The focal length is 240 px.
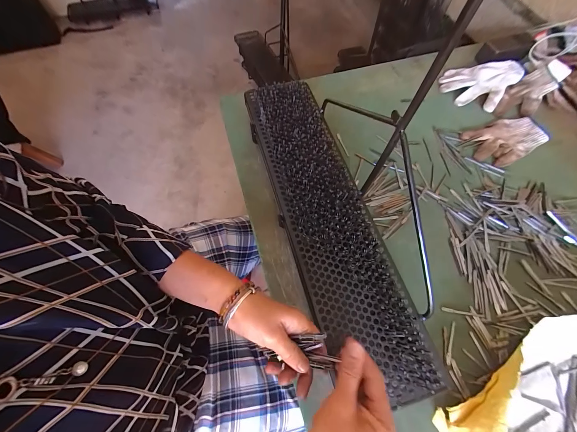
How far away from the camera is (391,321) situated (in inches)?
13.47

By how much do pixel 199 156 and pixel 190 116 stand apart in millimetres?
274

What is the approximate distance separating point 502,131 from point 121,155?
66.47 inches

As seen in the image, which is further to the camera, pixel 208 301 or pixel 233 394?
pixel 233 394

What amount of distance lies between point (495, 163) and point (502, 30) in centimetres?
94.3

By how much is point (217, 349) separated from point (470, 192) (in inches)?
22.94

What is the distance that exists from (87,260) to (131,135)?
1.472 metres

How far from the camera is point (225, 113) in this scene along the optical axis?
65.7cm

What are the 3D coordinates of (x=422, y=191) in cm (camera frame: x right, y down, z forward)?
(28.0, -5.1, 50.8)

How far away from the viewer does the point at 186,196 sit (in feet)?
4.048

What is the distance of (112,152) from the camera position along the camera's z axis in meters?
1.409

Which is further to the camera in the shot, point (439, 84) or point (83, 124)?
point (83, 124)

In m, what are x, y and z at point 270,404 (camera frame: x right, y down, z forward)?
(-0.029, 0.307, 0.396)

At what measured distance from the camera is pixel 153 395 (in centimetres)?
25.0

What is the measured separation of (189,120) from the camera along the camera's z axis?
1.469m

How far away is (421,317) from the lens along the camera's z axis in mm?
346

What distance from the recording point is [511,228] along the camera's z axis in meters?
0.479

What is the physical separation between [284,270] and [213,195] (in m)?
0.867

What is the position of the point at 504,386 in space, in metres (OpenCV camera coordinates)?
(0.280, 0.222, 0.315)

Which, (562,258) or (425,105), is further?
(425,105)

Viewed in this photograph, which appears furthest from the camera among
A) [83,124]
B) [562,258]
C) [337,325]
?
[83,124]

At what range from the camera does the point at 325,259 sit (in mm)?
381

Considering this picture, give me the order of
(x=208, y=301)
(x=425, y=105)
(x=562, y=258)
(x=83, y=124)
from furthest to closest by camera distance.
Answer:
1. (x=83, y=124)
2. (x=425, y=105)
3. (x=562, y=258)
4. (x=208, y=301)
